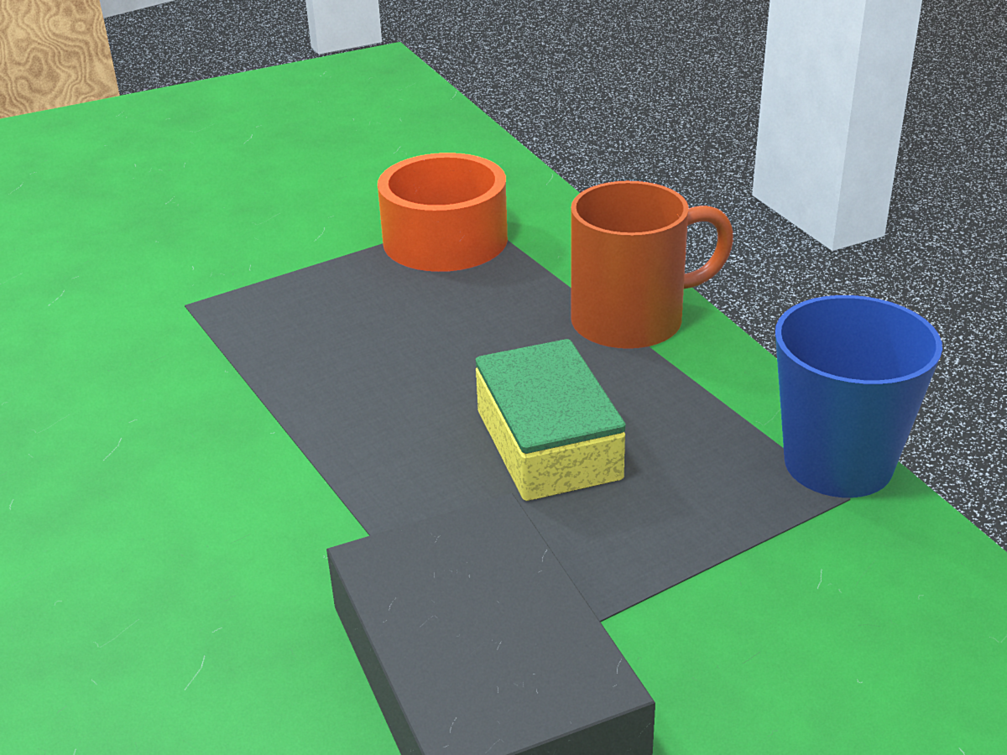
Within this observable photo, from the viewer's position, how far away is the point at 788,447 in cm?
69.8

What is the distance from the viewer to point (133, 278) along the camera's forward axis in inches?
35.77

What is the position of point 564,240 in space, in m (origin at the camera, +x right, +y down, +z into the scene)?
(0.044, -0.100, 0.937)

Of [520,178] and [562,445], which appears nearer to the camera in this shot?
[562,445]

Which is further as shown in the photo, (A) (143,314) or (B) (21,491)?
(A) (143,314)

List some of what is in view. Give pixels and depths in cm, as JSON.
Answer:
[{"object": "sponge", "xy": [550, 419], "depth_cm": 69.1}]

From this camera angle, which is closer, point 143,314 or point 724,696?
point 724,696

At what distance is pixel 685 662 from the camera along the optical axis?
0.60 meters

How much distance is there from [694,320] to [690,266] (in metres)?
1.41

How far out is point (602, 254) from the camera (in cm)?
78.3

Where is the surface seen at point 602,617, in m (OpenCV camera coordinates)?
(0.048, 0.116, 0.624)

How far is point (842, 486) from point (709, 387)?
122mm

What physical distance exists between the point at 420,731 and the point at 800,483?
0.28m

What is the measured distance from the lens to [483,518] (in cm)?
62.4

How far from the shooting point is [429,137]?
3.576 feet

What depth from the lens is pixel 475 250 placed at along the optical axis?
2.952 feet

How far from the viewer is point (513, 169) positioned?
1.04 meters

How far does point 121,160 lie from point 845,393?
678 millimetres
